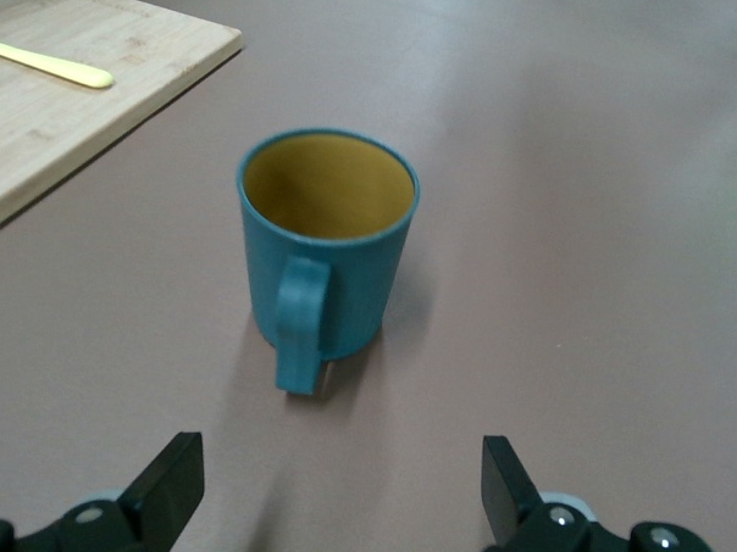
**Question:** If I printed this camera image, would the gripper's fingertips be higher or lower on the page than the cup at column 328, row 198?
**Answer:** lower

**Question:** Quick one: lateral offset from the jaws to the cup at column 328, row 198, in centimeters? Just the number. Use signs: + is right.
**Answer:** -1.5

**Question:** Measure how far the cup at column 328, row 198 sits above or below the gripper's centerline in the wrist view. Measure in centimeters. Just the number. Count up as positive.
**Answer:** +9.0

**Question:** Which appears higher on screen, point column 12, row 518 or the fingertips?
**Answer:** the fingertips

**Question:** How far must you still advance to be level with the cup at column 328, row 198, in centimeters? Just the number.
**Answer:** 10.2

